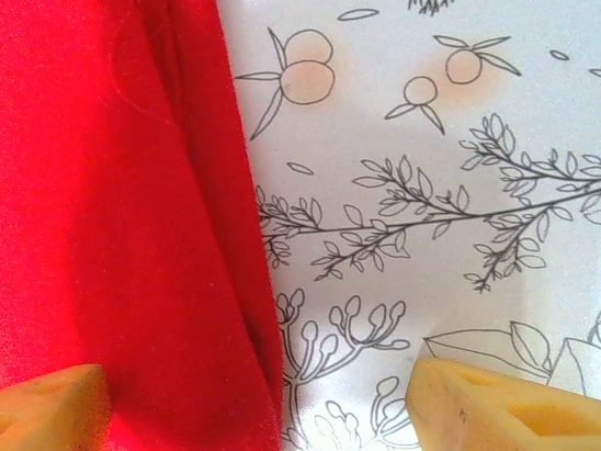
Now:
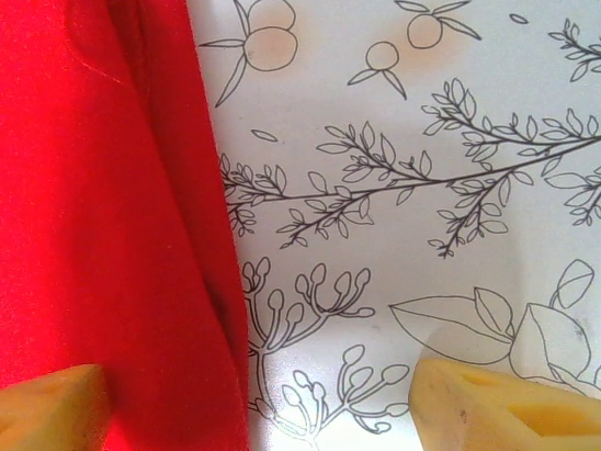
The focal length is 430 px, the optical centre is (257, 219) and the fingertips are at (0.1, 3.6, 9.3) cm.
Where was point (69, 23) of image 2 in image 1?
[104, 55]
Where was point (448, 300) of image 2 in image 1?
[483, 333]
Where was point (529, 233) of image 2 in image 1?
[567, 268]
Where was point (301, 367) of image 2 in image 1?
[334, 397]
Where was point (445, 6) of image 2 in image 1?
[485, 41]
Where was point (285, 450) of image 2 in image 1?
out of view
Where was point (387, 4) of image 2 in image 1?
[426, 40]
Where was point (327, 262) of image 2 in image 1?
[362, 295]
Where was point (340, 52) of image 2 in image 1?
[378, 86]
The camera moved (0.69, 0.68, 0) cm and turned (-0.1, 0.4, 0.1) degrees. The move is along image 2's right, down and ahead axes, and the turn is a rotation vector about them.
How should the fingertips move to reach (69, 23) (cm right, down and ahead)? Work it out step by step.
Same point in image 1: (104, 55)
Lens distortion: small
Corrected for the turn = (104, 55) rotated by (0.1, -0.4, -0.1) degrees = (100, 54)
Parallax in x = 100 - 69 = 31 px
Pixels from centre = 100 - 257 = -157 px
Depth = (focal length × move right - pixels from centre × move ahead) / parallax = (430 × 0.69 - (-157) × 0) / 31 = (296.7 - 0) / 31 = 296.7 / 31 = 9.6 cm
Right of the camera = (x - centre x) × depth / focal length = (69 - 257) × 9.6 / 430 = -4.2 cm
Down from the camera = (y - centre y) × depth / focal length = (23 - 219) × 9.6 / 430 = -4.4 cm
From the fingertips = (right, down, depth) - fingertips = (-4.2, -4.4, 9.6) - (0.1, 3.6, 9.3) = (-4.3, -8.0, 0.3) cm
Between the fingers? no
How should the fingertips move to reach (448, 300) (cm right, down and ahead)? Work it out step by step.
Same point in image 1: (483, 333)
Lens distortion: small
Corrected for the turn = (483, 333) rotated by (0.1, -0.4, -0.1) degrees = (479, 331)
Parallax in x = 479 - 448 = 31 px
Pixels from centre = 479 - 257 = 222 px
Depth = (focal length × move right - pixels from centre × move ahead) / parallax = (430 × 0.69 - 222 × 0) / 31 = (296.7 - 0) / 31 = 296.7 / 31 = 9.6 cm
Right of the camera = (x - centre x) × depth / focal length = (448 - 257) × 9.6 / 430 = 4.3 cm
Down from the camera = (y - centre y) × depth / focal length = (300 - 219) × 9.6 / 430 = 1.8 cm
From the fingertips = (right, down, depth) - fingertips = (4.3, 1.8, 9.6) - (0.1, 3.6, 9.3) = (4.2, -1.8, 0.3) cm
Between the fingers? maybe
